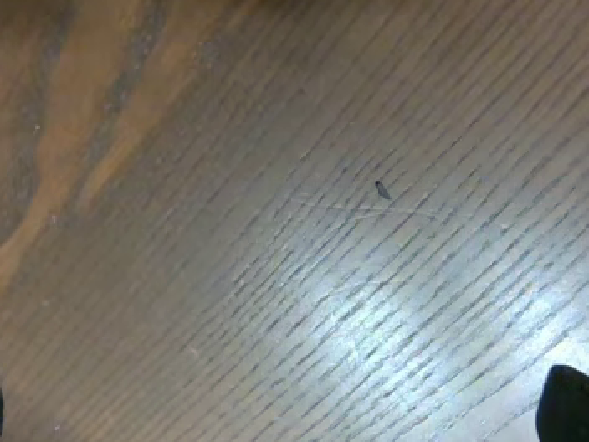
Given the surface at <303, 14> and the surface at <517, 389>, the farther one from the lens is the surface at <517, 389>.
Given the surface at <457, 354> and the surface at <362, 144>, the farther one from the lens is the surface at <457, 354>.
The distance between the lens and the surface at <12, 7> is 15 cm.
